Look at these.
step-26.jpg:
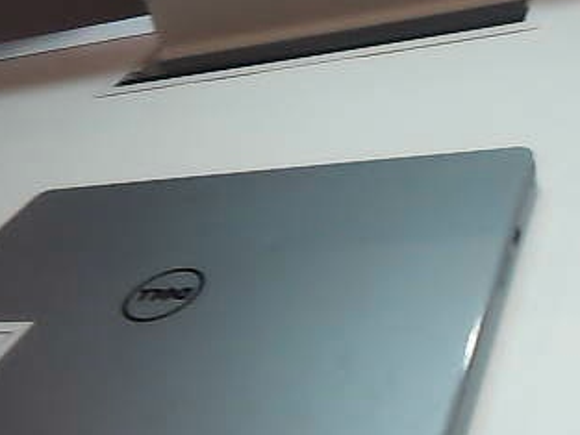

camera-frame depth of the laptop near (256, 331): approximately 364 millimeters
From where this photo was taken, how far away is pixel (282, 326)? approximately 360 millimeters
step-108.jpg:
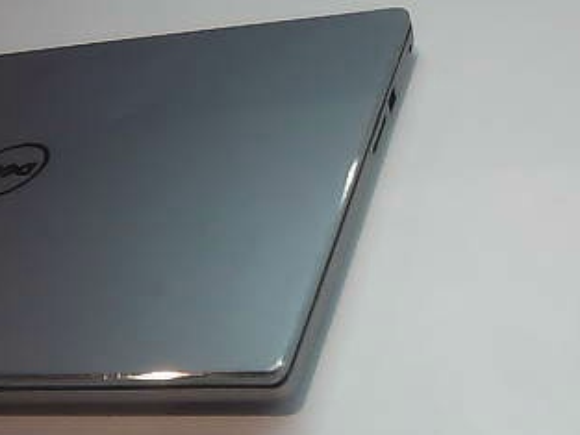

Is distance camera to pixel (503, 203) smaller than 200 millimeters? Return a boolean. false
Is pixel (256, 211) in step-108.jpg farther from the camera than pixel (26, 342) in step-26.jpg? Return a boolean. false
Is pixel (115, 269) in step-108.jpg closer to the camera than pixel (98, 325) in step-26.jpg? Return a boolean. true
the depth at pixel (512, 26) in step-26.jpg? approximately 621 millimeters
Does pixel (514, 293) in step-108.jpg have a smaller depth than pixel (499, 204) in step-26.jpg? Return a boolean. true
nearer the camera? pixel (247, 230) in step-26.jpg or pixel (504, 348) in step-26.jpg pixel (504, 348) in step-26.jpg
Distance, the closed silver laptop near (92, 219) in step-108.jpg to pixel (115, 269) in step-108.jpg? approximately 37 millimeters
